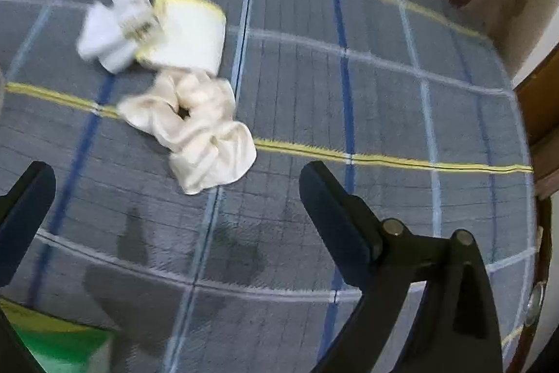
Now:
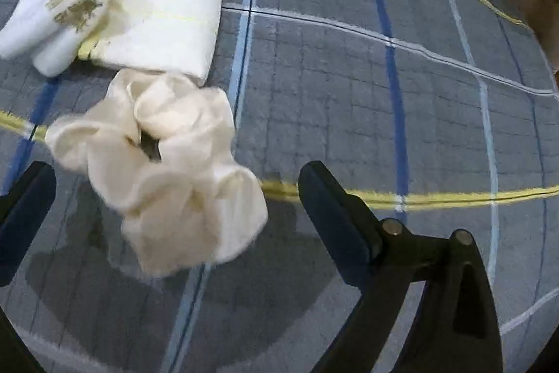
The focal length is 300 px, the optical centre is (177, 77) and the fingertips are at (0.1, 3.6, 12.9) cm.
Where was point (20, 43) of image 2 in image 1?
[95, 49]
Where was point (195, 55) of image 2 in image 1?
[209, 60]
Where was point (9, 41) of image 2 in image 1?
[87, 47]
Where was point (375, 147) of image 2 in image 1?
[329, 121]
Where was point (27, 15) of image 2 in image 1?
[100, 31]
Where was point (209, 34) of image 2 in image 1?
[218, 47]
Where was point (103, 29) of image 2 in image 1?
[151, 42]
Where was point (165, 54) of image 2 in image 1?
[191, 59]
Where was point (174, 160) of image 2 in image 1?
[201, 118]
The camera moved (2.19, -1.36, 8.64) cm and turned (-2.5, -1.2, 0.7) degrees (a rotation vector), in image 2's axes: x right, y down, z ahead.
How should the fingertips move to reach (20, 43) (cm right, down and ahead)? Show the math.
Match in image 1: (95, 49)
Lens distortion: too large to triangulate
Depth by eye ≈ 13.6 cm
Right of the camera ≈ -8.0 cm
Down from the camera ≈ -1.7 cm
Offset = (right, down, depth) - fingertips = (-8.0, -1.7, 13.6) - (0.1, 3.6, 12.9) = (-8.1, -5.3, 0.7) cm
Between the fingers? no
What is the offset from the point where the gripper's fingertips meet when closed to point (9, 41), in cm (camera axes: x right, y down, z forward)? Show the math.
Match in image 1: (87, 47)
Lens distortion: too large to triangulate
Depth by eye ≈ 13.5 cm
Right of the camera ≈ -8.6 cm
Down from the camera ≈ -1.8 cm
Offset = (right, down, depth) - fingertips = (-8.6, -1.8, 13.5) - (0.1, 3.6, 12.9) = (-8.7, -5.4, 0.6) cm
Between the fingers? no
